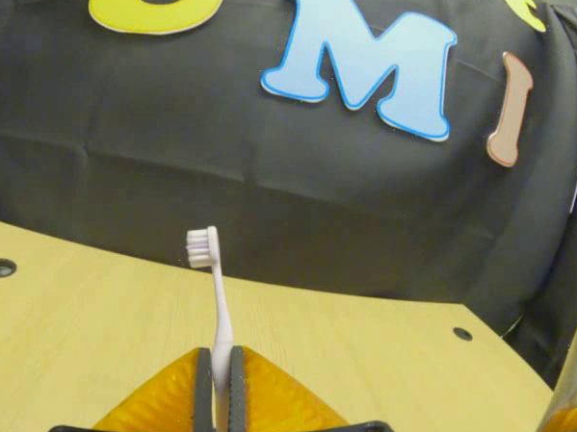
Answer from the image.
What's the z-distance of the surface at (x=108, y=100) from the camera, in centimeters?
43.7 cm
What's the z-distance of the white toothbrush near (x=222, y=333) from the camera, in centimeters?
13.1 cm
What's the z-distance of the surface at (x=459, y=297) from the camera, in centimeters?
61.6 cm
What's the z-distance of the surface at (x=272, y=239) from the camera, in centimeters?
57.3 cm
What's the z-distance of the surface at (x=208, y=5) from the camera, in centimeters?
42.4 cm
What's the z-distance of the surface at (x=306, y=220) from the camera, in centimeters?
58.0 cm
